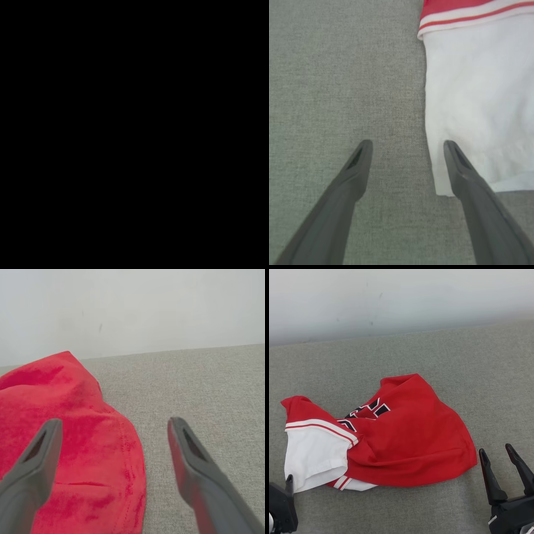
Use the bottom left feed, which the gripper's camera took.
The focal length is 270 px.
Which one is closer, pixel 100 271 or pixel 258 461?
pixel 258 461

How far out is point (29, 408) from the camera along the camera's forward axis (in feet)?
0.73

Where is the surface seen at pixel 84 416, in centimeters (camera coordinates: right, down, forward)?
(-4.2, 1.4, 23.4)

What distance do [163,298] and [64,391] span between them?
1.362 ft

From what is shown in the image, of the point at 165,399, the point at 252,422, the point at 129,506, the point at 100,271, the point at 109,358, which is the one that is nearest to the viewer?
the point at 129,506

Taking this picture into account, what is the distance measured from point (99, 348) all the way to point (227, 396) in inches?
16.48

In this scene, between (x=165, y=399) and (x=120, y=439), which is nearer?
(x=120, y=439)

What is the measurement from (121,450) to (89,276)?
46.5cm

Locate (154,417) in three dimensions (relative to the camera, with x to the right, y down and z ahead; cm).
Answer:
(2.2, 1.7, 27.0)

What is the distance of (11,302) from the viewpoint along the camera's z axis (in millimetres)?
609

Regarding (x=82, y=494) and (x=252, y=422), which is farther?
(x=252, y=422)

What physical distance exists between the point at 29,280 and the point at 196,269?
350mm

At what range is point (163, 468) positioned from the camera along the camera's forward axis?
21.5cm

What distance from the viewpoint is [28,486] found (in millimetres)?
78

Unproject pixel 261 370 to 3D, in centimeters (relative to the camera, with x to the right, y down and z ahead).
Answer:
(15.9, -3.7, 33.4)

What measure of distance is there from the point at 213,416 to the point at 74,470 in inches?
5.58

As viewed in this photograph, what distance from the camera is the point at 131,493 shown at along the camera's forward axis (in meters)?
0.19

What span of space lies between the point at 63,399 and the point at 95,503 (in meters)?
0.10

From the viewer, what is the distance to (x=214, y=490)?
0.08 meters

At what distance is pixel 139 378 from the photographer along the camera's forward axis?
1.141 ft

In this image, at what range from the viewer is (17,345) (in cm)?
65.7

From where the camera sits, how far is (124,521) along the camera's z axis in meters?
0.17

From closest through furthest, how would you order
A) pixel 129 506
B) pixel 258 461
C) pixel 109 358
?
pixel 129 506
pixel 258 461
pixel 109 358
